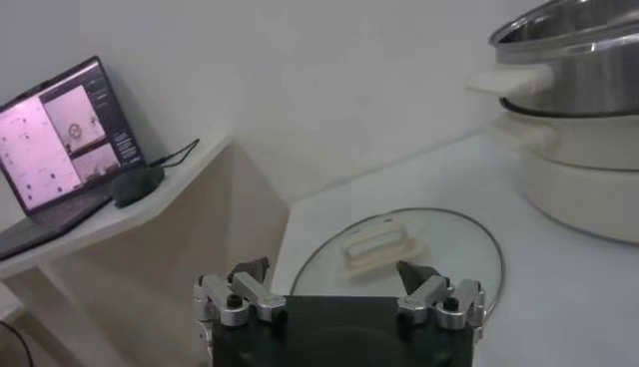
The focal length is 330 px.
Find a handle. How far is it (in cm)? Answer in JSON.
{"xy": [513, 81], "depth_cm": 31.0}
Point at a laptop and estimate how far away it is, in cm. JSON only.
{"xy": [70, 147], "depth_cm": 70.3}
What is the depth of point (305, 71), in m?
0.656
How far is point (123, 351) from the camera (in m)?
1.021
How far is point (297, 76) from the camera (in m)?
0.661
